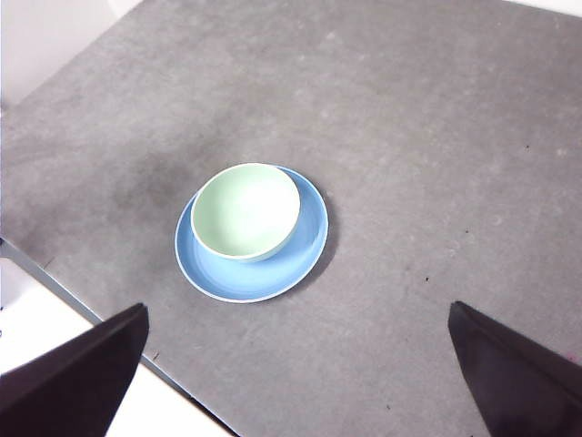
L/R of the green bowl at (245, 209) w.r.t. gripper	Left.
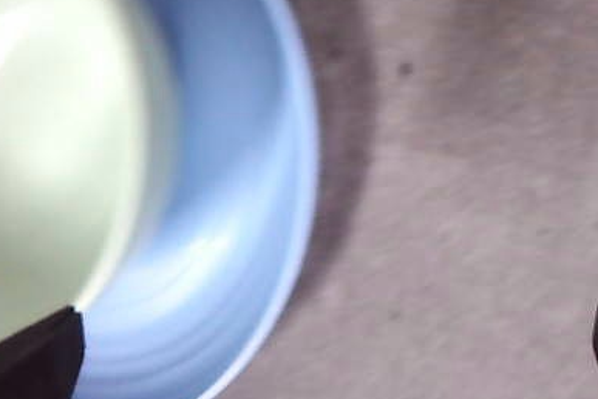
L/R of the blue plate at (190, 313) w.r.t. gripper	Left.
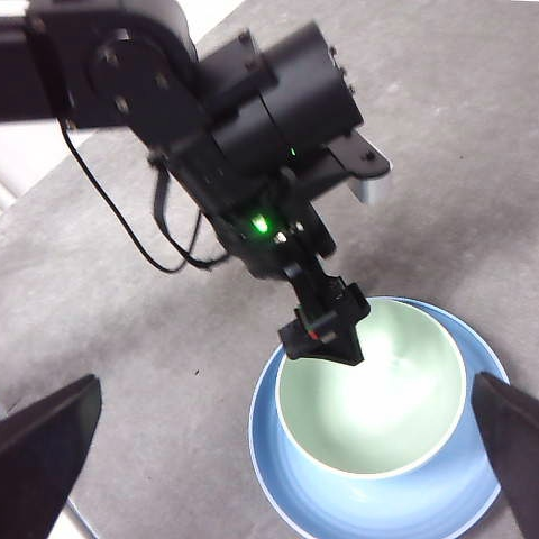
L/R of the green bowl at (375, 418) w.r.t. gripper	Right.
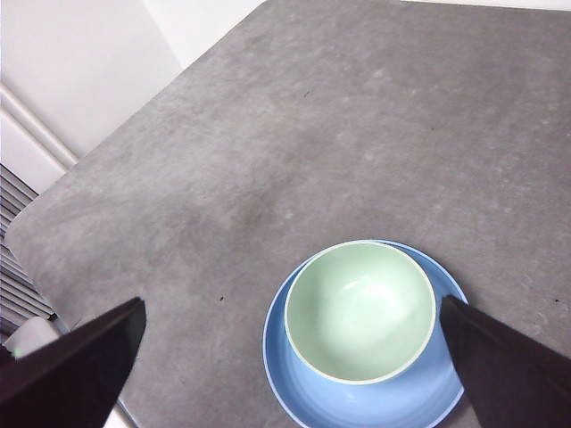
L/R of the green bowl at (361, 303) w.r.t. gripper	Right.
